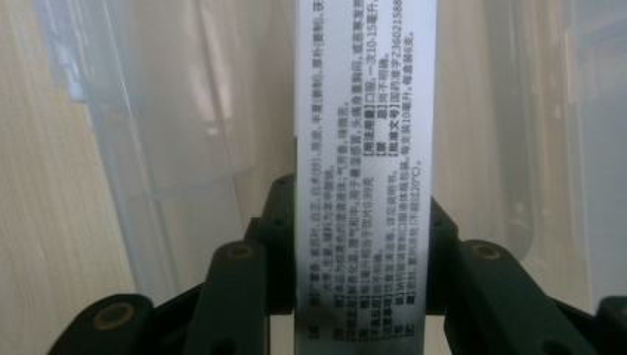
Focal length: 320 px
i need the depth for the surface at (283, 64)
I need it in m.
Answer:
0.185 m
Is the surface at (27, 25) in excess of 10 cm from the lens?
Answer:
yes
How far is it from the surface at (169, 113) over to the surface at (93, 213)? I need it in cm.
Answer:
7.9 cm
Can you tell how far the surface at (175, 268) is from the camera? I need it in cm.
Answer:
20.3 cm
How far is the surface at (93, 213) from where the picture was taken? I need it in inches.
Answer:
7.7 in
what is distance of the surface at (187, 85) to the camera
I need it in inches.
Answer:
7.3 in
